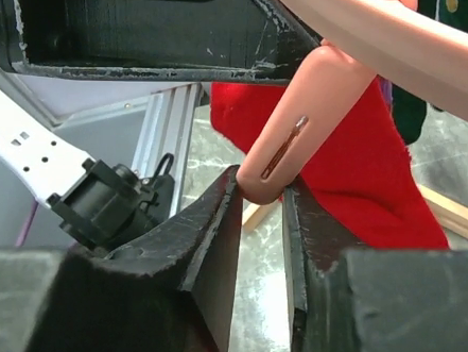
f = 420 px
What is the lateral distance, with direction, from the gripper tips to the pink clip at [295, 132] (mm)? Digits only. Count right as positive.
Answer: +10
